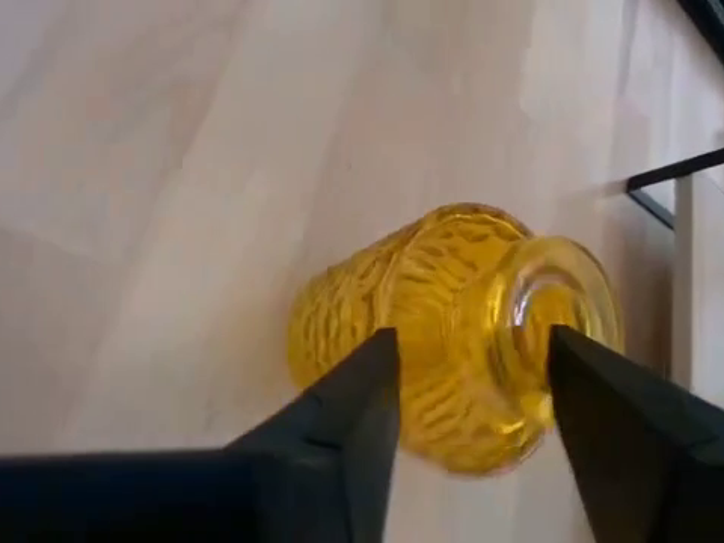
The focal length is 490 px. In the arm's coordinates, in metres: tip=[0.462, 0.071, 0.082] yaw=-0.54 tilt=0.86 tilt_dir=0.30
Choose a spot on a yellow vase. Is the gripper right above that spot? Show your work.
Yellow vase: at (472, 284)
Spot straight below the gripper: (470, 357)
Error right in the image ~ 0.000 m
Error up in the image ~ 0.016 m
Image right, in the arm's axes = (cos(yaw), sin(yaw)) = (cos(-0.54), sin(-0.54)) = (0.858, -0.514)
Image up, in the arm's axes = (-sin(yaw), cos(yaw)) = (0.514, 0.858)
Move = error right * image right + error up * image up = 0.000 * (0.858, -0.514) + 0.016 * (0.514, 0.858) = (0.008, 0.014) m
Goal = tip + move = (0.462, 0.071) + (0.008, 0.014) = (0.470, 0.085) m
Length of the move = sqrt(0.008**2 + 0.014**2) = 0.016 m
Lined up (within 0.02 m)? 0.016 < 0.02, so yes
